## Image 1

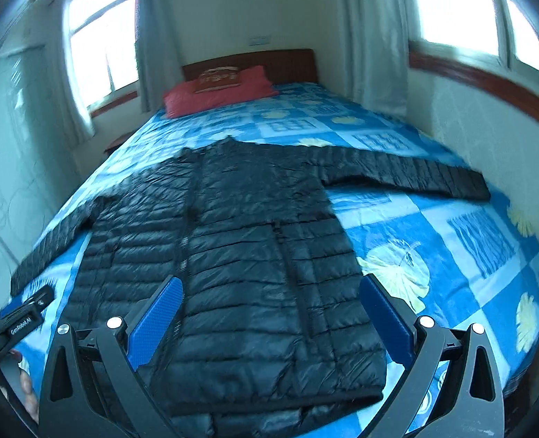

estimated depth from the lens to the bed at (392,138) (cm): 59.4
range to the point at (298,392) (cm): 13.3
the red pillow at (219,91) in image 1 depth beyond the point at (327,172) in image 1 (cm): 86.1
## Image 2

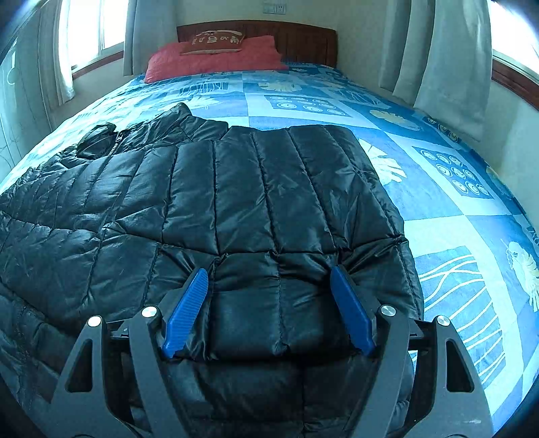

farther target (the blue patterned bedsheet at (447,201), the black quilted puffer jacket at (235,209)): blue patterned bedsheet
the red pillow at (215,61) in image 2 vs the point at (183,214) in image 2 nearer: point at (183,214) in image 2
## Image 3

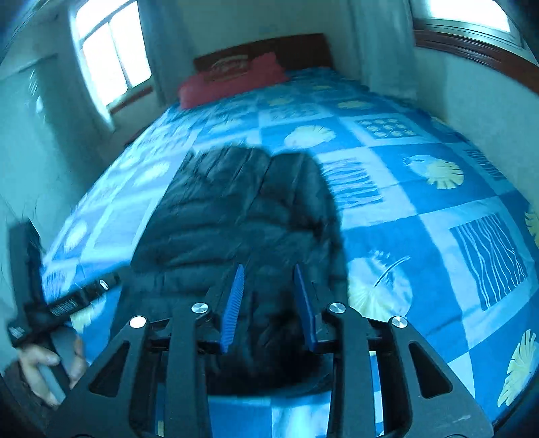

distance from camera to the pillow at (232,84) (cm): 117.9
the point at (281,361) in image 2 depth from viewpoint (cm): 8.1
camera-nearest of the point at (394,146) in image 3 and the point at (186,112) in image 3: point at (394,146) in image 3
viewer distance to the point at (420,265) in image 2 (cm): 12.9
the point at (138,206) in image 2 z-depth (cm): 13.2
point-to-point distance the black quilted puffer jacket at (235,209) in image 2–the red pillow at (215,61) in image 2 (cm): 108.5
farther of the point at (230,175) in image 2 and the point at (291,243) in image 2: point at (230,175) in image 2
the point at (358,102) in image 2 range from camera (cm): 47.2
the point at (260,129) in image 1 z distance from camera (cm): 74.7
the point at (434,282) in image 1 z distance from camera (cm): 22.3
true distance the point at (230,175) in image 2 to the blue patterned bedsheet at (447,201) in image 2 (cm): 25.9
